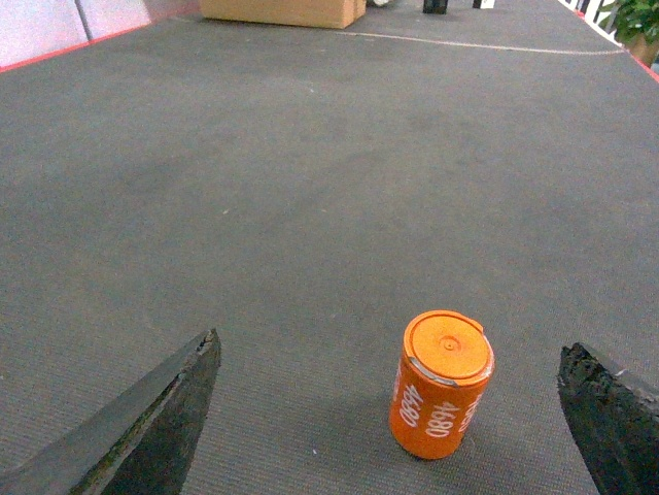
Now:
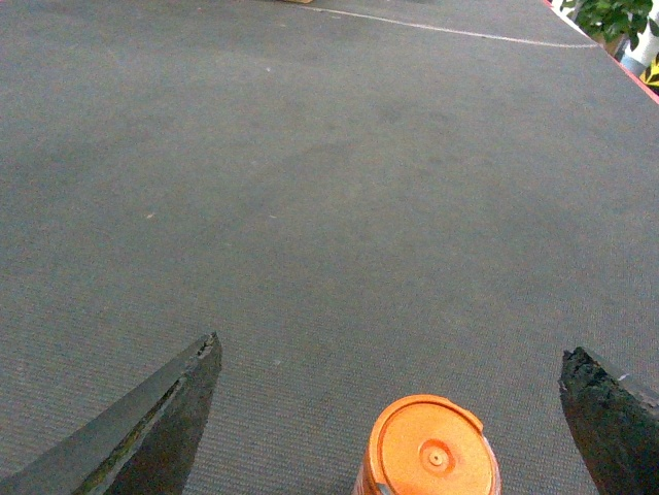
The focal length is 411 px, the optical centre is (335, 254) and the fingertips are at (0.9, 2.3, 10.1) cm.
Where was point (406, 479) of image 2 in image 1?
[428, 355]
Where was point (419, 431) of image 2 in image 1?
[438, 331]
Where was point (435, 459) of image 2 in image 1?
[448, 345]
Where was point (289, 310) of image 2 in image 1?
[340, 280]
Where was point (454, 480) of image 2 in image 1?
[461, 356]
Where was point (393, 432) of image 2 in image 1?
[420, 331]
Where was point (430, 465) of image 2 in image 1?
[445, 348]
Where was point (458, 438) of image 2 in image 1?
[465, 335]
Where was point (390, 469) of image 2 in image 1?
[418, 350]
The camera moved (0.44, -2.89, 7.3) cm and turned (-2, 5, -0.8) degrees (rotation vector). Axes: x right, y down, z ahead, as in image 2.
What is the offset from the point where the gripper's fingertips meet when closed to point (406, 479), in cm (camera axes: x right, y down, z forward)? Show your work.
In image 1: (428, 355)
Lens distortion: small
Without the rotation = (428, 355) rotated by (2, -5, 0.8) degrees = (389, 339)
Parallax in y = 339 - 479 = -140 px
Pixels from centre = 339 - 254 = 85 px
Depth = (focal length × move down - pixels from centre × move ahead) / parallax = (411 × (-2.89) - 85 × 7.3) / (-140) = (-1187.79 - 620.5) / (-140) = -1808.29 / (-140) = 12.9 cm
Right of the camera = (x - centre x) × depth / focal length = (406 - 335) × 12.9 / 411 = 2.2 cm
Down from the camera = (y - centre y) × depth / focal length = (479 - 254) × 12.9 / 411 = 7.1 cm
Offset = (right, down, depth) - fingertips = (2.2, 7.1, 12.9) - (0.9, 2.3, 10.1) = (1.3, 4.8, 2.8) cm
Between the fingers? no
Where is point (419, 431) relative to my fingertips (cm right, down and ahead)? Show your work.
In image 1: (438, 331)
Lens distortion: small
Without the rotation = (438, 331) rotated by (2, -5, 0.8) degrees = (399, 316)
Parallax in y = 316 - 431 = -115 px
Pixels from centre = 316 - 254 = 62 px
Depth = (focal length × move down - pixels from centre × move ahead) / parallax = (411 × (-2.89) - 62 × 7.3) / (-115) = (-1187.79 - 452.6) / (-115) = -1640.39 / (-115) = 14.3 cm
Right of the camera = (x - centre x) × depth / focal length = (419 - 335) × 14.3 / 411 = 2.9 cm
Down from the camera = (y - centre y) × depth / focal length = (431 - 254) × 14.3 / 411 = 6.2 cm
Offset = (right, down, depth) - fingertips = (2.9, 6.2, 14.3) - (0.9, 2.3, 10.1) = (2.0, 3.9, 4.2) cm
Between the fingers? no
